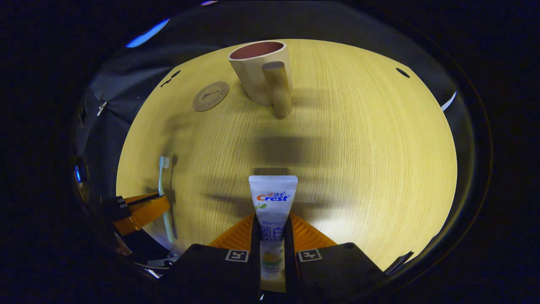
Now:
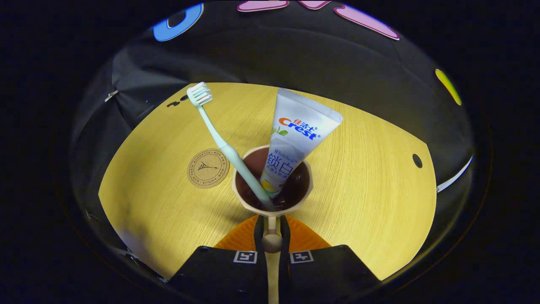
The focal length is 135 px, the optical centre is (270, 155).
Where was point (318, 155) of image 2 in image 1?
[302, 67]
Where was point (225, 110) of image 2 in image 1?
[214, 66]
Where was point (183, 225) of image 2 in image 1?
[195, 153]
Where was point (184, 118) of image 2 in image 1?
[180, 85]
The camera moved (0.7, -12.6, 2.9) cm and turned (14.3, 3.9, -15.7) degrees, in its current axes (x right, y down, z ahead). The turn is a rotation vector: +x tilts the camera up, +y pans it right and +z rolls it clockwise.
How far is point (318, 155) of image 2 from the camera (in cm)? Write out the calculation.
Match in image 1: (302, 67)
Lens distortion: too large to triangulate
Estimated depth: about 24.4 cm
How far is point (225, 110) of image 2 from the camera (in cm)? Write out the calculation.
Match in image 1: (214, 66)
Lens distortion: too large to triangulate
Estimated depth: about 33.7 cm
